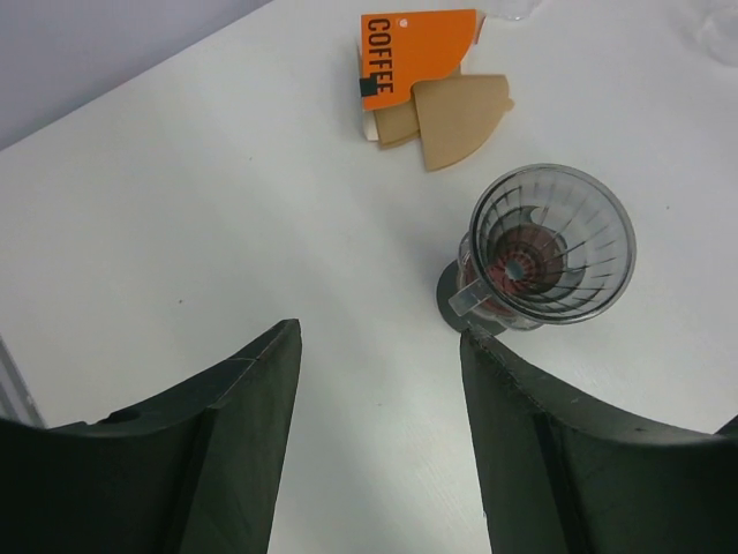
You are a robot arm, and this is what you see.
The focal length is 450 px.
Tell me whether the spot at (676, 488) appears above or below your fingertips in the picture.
below
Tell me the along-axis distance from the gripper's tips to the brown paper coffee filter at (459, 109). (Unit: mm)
approx. 404 mm
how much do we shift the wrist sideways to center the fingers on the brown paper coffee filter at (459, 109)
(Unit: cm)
9 cm to the right
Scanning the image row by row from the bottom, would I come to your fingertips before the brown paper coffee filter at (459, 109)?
yes
